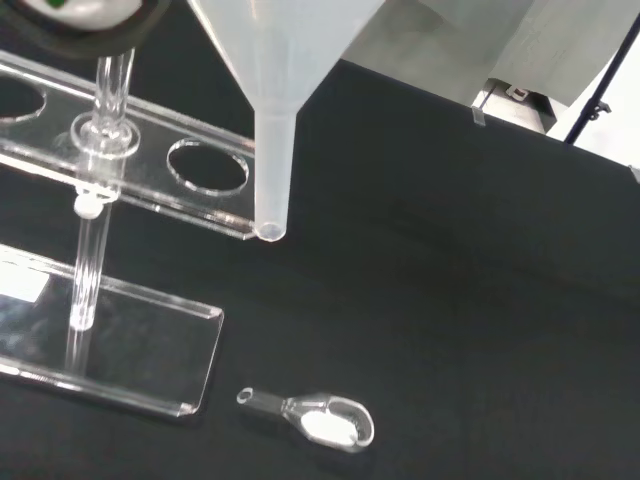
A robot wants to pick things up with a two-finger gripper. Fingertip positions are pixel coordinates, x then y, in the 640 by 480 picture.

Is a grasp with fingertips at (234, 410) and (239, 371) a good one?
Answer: No

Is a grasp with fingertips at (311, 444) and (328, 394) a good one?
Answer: Yes

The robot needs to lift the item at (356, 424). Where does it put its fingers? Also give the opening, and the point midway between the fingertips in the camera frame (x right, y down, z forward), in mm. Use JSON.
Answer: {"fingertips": [[300, 438], [309, 391]], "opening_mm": 40, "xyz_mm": [-14, 131, 464]}

